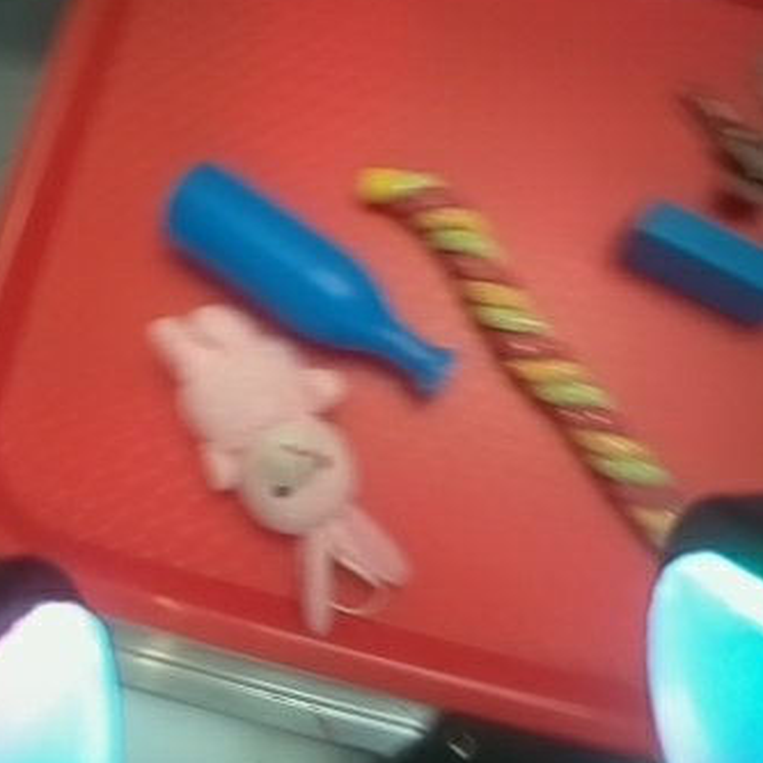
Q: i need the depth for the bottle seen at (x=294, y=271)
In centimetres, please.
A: 24.0
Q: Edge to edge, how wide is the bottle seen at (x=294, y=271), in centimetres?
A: 3.3
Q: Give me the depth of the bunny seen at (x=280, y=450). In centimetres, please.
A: 22.5
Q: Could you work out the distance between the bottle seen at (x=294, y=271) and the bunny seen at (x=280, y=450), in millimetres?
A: 57
